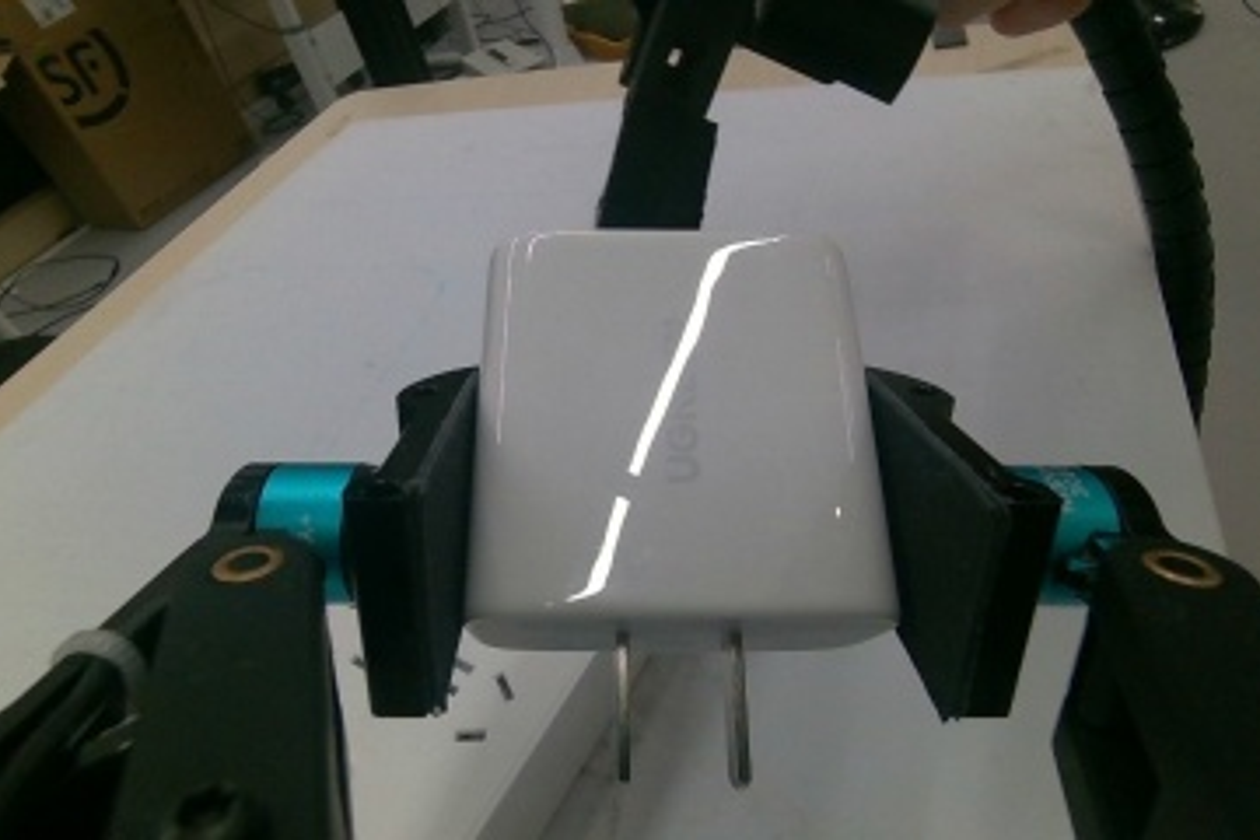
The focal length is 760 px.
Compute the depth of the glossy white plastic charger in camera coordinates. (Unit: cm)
approx. 9.0cm
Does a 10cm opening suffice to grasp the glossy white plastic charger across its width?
yes
